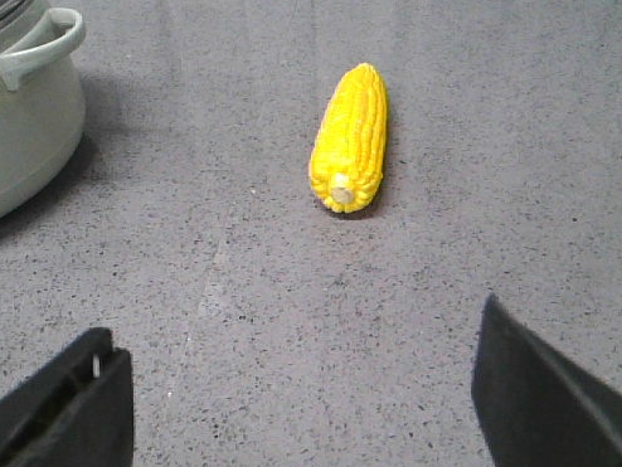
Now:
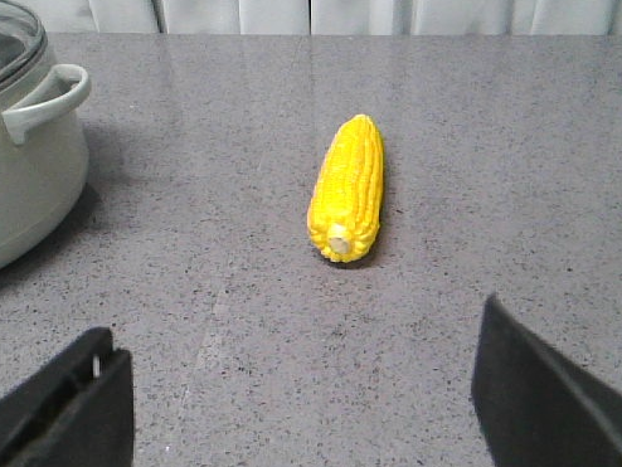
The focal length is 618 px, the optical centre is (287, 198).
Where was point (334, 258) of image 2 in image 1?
[336, 208]
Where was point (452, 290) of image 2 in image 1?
[455, 239]
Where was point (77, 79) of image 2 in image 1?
[71, 24]
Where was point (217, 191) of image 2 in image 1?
[217, 142]
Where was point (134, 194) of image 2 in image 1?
[132, 145]
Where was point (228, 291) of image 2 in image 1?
[229, 241]
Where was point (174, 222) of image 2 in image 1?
[174, 172]
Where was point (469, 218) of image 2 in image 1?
[473, 168]
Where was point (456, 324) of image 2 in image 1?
[458, 273]
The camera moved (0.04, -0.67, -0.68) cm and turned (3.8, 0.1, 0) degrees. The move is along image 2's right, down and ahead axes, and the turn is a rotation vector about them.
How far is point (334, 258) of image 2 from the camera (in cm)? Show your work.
In image 1: (336, 208)
Lens distortion: small
With the camera's turn undone = (336, 208) rotated by (-3.8, -0.1, 0) degrees = (335, 249)
Shift in y = 249 - 258 = -9 px, too small to triangulate
Depth by eye: about 43.2 cm
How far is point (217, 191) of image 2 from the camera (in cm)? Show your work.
In image 1: (217, 142)
Lens distortion: small
With the camera's turn undone = (217, 142) rotated by (-3.8, -0.1, 0) degrees = (216, 183)
Shift in y = 183 - 191 = -8 px, too small to triangulate
Depth by eye: about 52.2 cm
